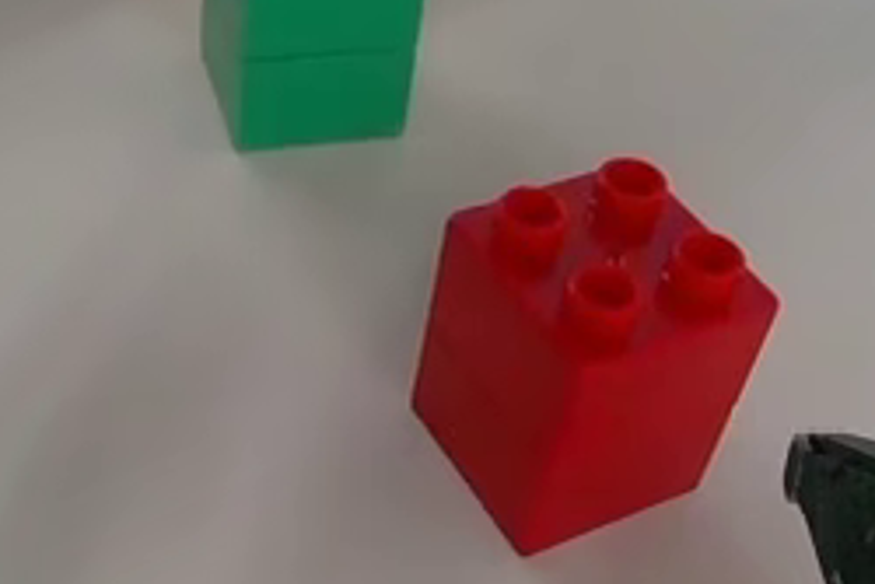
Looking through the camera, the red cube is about 17 cm away.
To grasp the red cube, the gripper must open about 5 cm.
